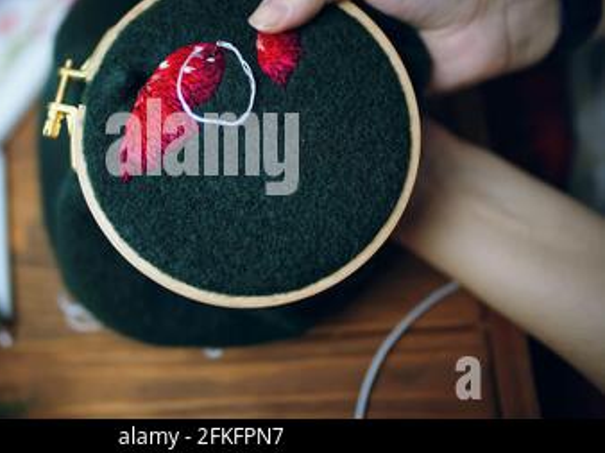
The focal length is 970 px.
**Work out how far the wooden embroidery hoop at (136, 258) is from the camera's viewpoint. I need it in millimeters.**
411

